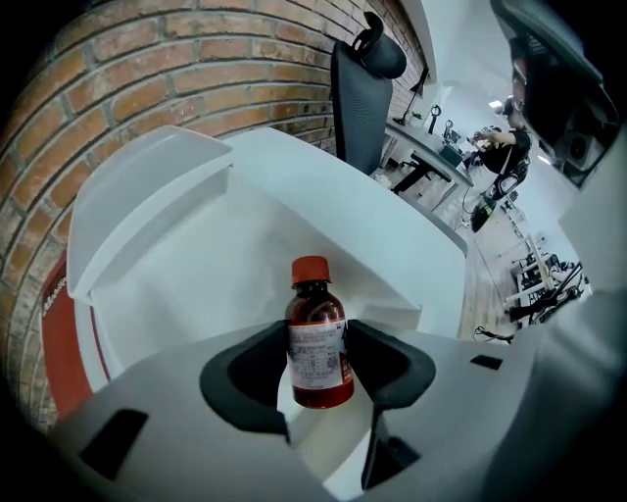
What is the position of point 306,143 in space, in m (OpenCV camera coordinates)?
(-0.020, -0.256, 0.308)

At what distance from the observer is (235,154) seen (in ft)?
0.820

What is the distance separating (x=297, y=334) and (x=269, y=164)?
0.901 feet

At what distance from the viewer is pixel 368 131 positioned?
418 mm

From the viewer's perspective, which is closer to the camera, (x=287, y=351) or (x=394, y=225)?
(x=287, y=351)

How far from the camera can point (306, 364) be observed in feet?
0.257

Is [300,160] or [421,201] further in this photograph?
[421,201]

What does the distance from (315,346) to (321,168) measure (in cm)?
28.2

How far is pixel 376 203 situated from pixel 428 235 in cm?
11.2

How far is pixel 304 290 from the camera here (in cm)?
9.6

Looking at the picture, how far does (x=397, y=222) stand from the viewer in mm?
224

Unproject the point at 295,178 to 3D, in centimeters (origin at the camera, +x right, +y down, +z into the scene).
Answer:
(-3.2, -12.0, 23.2)

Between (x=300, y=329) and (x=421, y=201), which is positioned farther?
(x=421, y=201)

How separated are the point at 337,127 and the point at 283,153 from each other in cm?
17.7

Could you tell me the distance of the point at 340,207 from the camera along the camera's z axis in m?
0.216

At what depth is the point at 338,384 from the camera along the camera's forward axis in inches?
2.91

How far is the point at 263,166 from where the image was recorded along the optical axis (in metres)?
0.238
